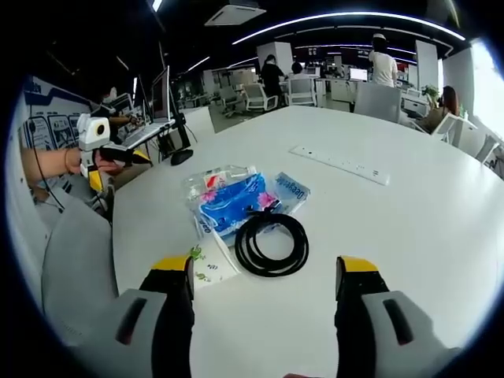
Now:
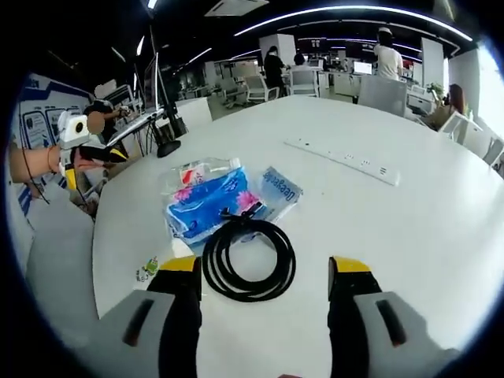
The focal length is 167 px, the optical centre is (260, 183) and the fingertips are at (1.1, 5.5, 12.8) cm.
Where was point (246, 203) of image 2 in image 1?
[265, 201]
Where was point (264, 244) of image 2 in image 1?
[283, 233]
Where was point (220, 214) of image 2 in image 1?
[244, 211]
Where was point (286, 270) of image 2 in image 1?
[301, 251]
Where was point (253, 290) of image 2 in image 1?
[277, 267]
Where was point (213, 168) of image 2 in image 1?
[233, 174]
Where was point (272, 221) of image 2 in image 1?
[289, 214]
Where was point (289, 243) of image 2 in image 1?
[303, 231]
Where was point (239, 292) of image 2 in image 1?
[264, 269]
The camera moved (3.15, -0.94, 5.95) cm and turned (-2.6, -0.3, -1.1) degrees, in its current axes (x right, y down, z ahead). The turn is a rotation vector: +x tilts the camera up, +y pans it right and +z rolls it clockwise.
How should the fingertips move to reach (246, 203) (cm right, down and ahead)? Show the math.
Match in image 1: (265, 201)
Lens distortion: small
Without the rotation = (265, 201) rotated by (2.6, 0.3, 1.1) degrees = (266, 193)
Shift in x = 266 - 246 = 20 px
Pixels from centre = 266 - 260 = 6 px
Depth = (focal length * move right - pixels from centre * move ahead) / shift = (167 * 3.15 - 6 * 5.95) / 20 = (526.05 - 35.7) / 20 = 490.35 / 20 = 24.5 cm
Right of the camera ≈ -2.2 cm
Down from the camera ≈ 3.0 cm
From the fingertips = (right, down, depth) - fingertips = (-2.2, 3.0, 24.5) - (1.1, 5.5, 12.8) = (-3.3, -2.5, 11.7) cm
Is that point where the fingertips would close? no
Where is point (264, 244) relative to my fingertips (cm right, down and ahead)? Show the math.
Match in image 1: (283, 233)
Lens distortion: small
Without the rotation = (283, 233) rotated by (2.6, 0.3, 1.1) degrees = (283, 225)
Shift in x = 283 - 264 = 19 px
Pixels from centre = 283 - 260 = 23 px
Depth = (focal length * move right - pixels from centre * move ahead) / shift = (167 * 3.15 - 23 * 5.95) / 19 = (526.05 - 136.85) / 19 = 389.2 / 19 = 20.5 cm
Right of the camera ≈ 0.5 cm
Down from the camera ≈ 7.9 cm
From the fingertips = (right, down, depth) - fingertips = (0.5, 7.9, 20.5) - (1.1, 5.5, 12.8) = (-0.6, 2.4, 7.7) cm
Is that point where the fingertips would close? no
